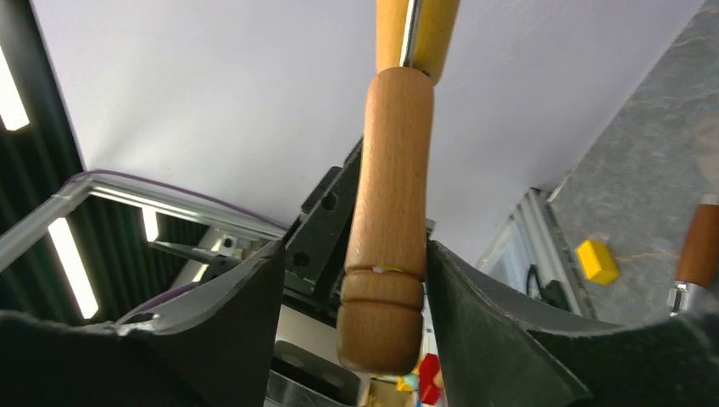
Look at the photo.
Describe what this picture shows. A tilted view from a gripper's camera shows a wooden handle between two black fingers, with a grey surface, a small yellow block and another wooden-handled object to the right, and a metal frame and lights in the background.
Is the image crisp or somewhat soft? Somewhat soft and blurry
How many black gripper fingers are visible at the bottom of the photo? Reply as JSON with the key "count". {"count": 2}
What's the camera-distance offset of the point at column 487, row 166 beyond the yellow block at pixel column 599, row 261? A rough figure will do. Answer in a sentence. The depth of the point at column 487, row 166 exceeds that of the yellow block at pixel column 599, row 261 by 229 mm.
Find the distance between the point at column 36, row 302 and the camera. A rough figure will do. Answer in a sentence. The point at column 36, row 302 appears at a camera distance of 2535 mm.
